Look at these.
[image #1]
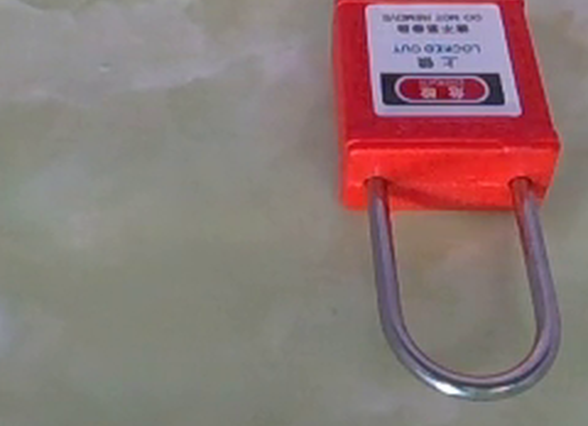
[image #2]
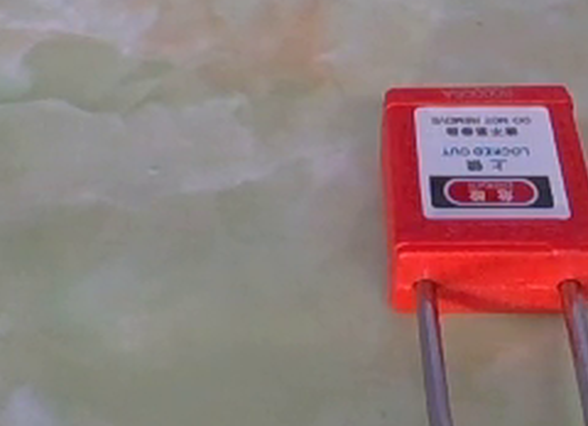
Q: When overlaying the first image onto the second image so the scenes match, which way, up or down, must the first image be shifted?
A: down
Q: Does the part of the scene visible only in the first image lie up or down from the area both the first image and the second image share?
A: down
